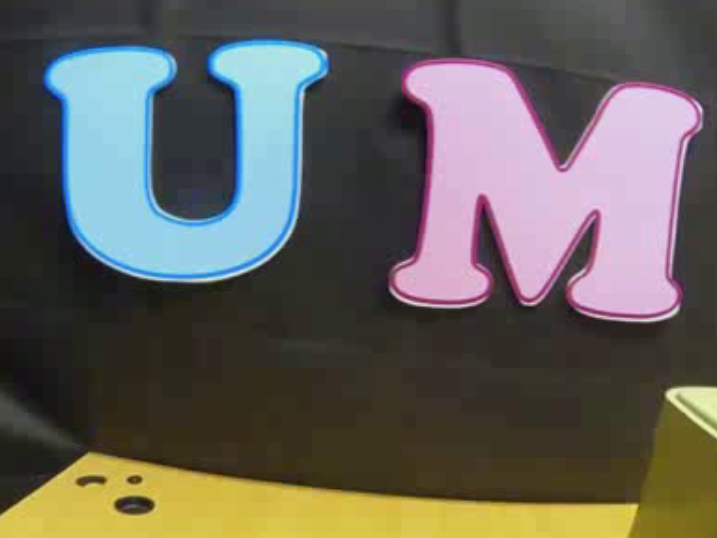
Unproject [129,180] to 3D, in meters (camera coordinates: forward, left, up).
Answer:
(0.652, 0.261, 0.122)

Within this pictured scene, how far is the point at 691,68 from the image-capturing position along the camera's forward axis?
2.045 feet

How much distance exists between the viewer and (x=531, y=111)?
649 millimetres

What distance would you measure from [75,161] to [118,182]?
64mm

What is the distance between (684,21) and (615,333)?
0.455 m

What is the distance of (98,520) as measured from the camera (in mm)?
642

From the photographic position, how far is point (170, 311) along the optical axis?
696 mm

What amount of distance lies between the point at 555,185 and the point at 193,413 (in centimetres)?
55.2

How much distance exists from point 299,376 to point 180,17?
0.515m

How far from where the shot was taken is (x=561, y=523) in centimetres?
74.0

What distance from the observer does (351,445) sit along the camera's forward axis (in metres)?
0.742

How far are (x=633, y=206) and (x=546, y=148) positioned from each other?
13.0cm

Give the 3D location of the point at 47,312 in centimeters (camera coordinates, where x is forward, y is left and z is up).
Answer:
(69.2, 39.8, -6.1)

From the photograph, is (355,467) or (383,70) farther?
(355,467)

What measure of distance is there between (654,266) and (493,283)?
203 millimetres

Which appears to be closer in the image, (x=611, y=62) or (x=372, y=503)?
(x=611, y=62)

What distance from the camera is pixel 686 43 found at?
2.043 ft

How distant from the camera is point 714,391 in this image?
46.5 centimetres

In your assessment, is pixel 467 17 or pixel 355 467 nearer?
pixel 467 17

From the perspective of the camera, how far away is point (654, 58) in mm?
636

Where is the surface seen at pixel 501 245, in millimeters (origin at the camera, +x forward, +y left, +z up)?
(673, -165, 32)
